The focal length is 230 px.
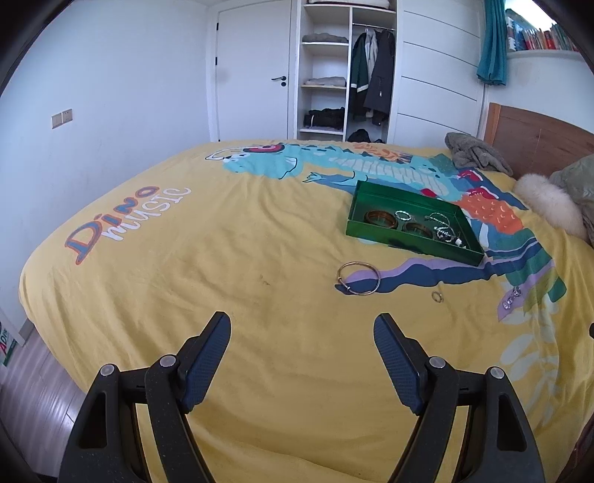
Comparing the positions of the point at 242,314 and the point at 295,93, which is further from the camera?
the point at 295,93

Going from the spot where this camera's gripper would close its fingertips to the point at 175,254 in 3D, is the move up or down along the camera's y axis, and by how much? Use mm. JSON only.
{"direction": "up", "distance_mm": 33}

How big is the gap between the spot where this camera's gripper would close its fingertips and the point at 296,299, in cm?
18.5

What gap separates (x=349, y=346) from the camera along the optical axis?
0.258 metres

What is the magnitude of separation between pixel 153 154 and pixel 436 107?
2.307 metres

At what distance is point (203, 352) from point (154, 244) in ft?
1.298

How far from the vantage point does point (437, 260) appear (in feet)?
1.248

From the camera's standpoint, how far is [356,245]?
408 mm

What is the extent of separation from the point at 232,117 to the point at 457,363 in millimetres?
2653

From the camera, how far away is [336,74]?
1623 millimetres

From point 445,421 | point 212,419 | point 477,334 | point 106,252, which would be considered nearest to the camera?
point 445,421

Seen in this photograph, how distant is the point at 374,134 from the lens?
1701mm

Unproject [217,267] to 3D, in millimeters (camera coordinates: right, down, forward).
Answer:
(-135, 22, 347)

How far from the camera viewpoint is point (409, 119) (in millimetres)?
1316

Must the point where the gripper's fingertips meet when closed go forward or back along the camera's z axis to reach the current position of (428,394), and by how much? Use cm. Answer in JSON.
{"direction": "back", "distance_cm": 7.4}

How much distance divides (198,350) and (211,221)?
0.422 metres

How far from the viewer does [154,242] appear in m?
0.383

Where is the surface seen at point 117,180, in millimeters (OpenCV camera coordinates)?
(-1405, -558, 1255)

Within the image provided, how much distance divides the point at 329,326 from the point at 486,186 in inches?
31.72

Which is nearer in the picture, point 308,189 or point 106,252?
point 106,252

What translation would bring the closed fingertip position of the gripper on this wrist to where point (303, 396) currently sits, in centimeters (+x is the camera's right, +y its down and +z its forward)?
(0.2, 11.7, 7.7)

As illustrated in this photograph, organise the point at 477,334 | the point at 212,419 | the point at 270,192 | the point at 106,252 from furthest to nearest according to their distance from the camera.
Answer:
the point at 270,192 → the point at 106,252 → the point at 477,334 → the point at 212,419

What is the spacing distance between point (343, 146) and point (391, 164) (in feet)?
1.003

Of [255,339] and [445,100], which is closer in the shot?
[255,339]

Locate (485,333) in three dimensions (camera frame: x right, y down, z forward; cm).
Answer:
(27.7, 12.1, 24.5)

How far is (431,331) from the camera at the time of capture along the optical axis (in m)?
0.265

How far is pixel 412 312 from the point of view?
29.4 cm
